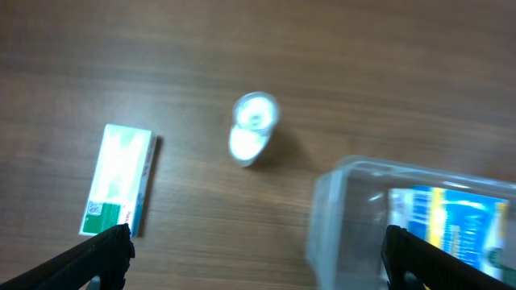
The fingertips would draw even with the container seen at (x=350, y=209) after a forward move of 18.2 centimetres.
The lateral move that lines the hand up with the green-and-white box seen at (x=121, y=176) is 15.3 centimetres left.
To be level with the green-and-white box, the gripper must still advance 17.4 centimetres.
For alignment with the container seen at (x=350, y=209), the direction of travel is right.
